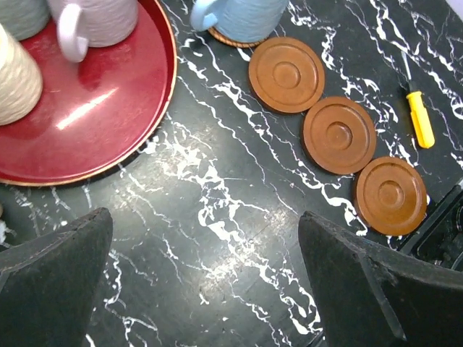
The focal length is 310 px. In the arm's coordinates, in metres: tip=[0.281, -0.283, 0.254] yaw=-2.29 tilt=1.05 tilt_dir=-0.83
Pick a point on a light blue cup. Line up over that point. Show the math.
Light blue cup: at (245, 19)
Where the gripper would land: (169, 223)
Gap right in the image: about 0.082 m
Gap up in the image: about 0.242 m
Image right, in the arm's axes = (cos(yaw), sin(yaw)) = (cos(-2.29), sin(-2.29)) = (-0.659, -0.752)
Image up, in the arm's axes = (-sin(yaw), cos(yaw)) = (0.752, -0.659)
Move = gap right * image right + gap up * image up = 0.082 * (-0.659, -0.752) + 0.242 * (0.752, -0.659) = (0.128, -0.221) m
Goal = tip + move = (0.281, -0.283) + (0.128, -0.221) = (0.409, -0.504) m
Length of the move = sqrt(0.128^2 + (-0.221)^2) = 0.255 m
Lined up before the move (within 0.02 m)? 0.255 >= 0.02, so no
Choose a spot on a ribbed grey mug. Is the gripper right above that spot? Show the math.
Ribbed grey mug: at (26, 23)
Where the gripper would land: (169, 223)
Gap right in the image: about -0.170 m
Gap up in the image: about 0.225 m
Image right, in the arm's axes = (cos(yaw), sin(yaw)) = (cos(-2.29), sin(-2.29)) = (-0.659, -0.752)
Image up, in the arm's axes = (-sin(yaw), cos(yaw)) = (0.752, -0.659)
Move = gap right * image right + gap up * image up = -0.170 * (-0.659, -0.752) + 0.225 * (0.752, -0.659) = (0.281, -0.020) m
Goal = tip + move = (0.281, -0.283) + (0.281, -0.020) = (0.562, -0.303) m
Length of the move = sqrt(0.281^2 + (-0.020)^2) = 0.282 m
Lined up (within 0.02 m)? 0.282 >= 0.02, so no
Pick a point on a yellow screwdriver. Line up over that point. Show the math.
Yellow screwdriver: at (420, 118)
Where the gripper would land: (169, 223)
Gap right in the image: about 0.355 m
Gap up in the image: about 0.150 m
Image right, in the arm's axes = (cos(yaw), sin(yaw)) = (cos(-2.29), sin(-2.29)) = (-0.659, -0.752)
Image up, in the arm's axes = (-sin(yaw), cos(yaw)) = (0.752, -0.659)
Move = gap right * image right + gap up * image up = 0.355 * (-0.659, -0.752) + 0.150 * (0.752, -0.659) = (-0.121, -0.366) m
Goal = tip + move = (0.281, -0.283) + (-0.121, -0.366) = (0.160, -0.649) m
Length of the move = sqrt((-0.121)^2 + (-0.366)^2) = 0.385 m
Lined up before the move (within 0.02 m)? 0.385 >= 0.02, so no
